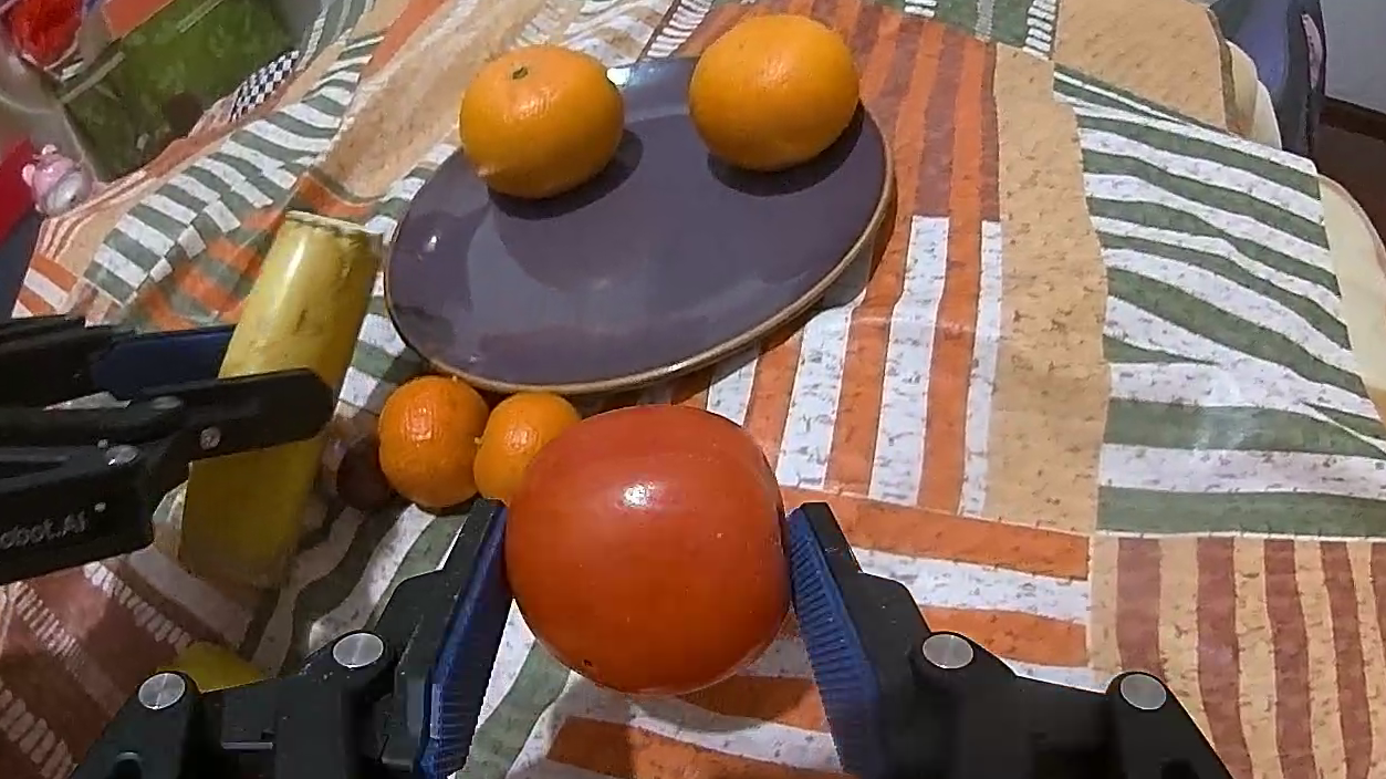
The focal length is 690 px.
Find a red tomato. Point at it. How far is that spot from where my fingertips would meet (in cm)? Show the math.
Where the fingertips would meet: pixel (652, 544), depth: about 12.9 cm
Red tomato: pixel (647, 547), depth: about 8.9 cm
Ahead = object depth - fingertip depth = 8.9 - 12.9 = -4.0 cm
Right of the fingertips: about -0.1 cm
Down from the fingertips: about -1.1 cm
Straight-line distance = sqrt(ahead^2 + right^2 + down^2) = sqrt((-4.0)^2 + (-0.1)^2 + (-1.1)^2) = 4.1 cm
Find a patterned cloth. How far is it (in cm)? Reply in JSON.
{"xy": [1165, 287], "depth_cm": 16.4}
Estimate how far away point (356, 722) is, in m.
0.06
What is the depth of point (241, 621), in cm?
17.0
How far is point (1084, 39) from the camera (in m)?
0.29
